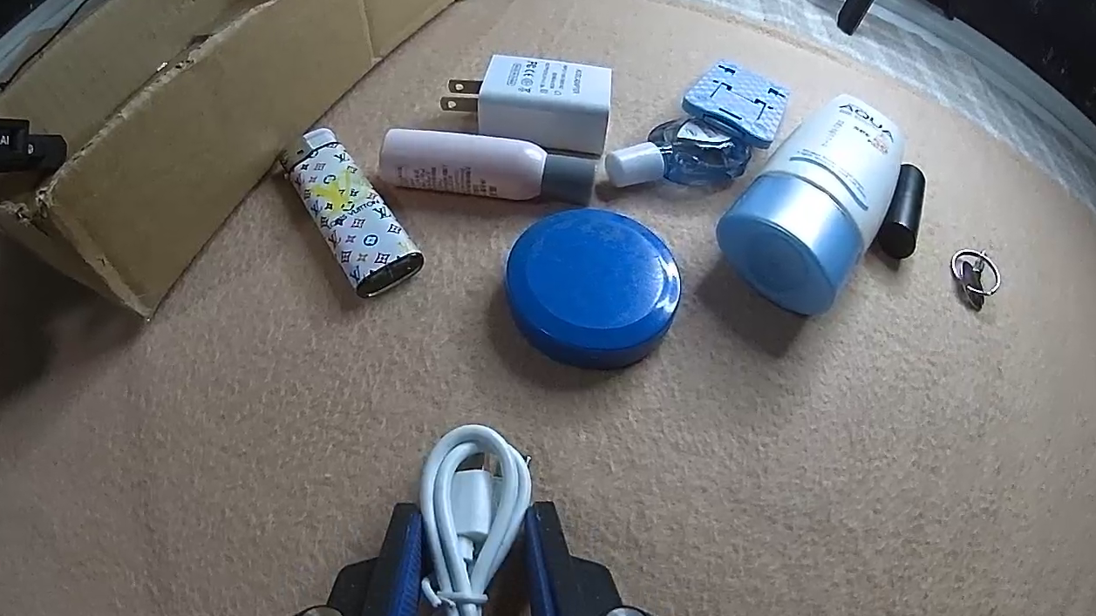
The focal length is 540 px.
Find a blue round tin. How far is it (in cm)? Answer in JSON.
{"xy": [592, 290], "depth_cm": 14.1}
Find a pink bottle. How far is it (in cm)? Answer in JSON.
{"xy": [470, 165], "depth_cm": 16.3}
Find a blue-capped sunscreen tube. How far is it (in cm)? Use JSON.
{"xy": [809, 203], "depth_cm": 13.3}
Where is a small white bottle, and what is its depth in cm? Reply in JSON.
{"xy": [635, 163], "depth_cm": 16.4}
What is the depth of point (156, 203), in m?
0.143
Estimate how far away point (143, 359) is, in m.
0.159
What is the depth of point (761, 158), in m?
0.180
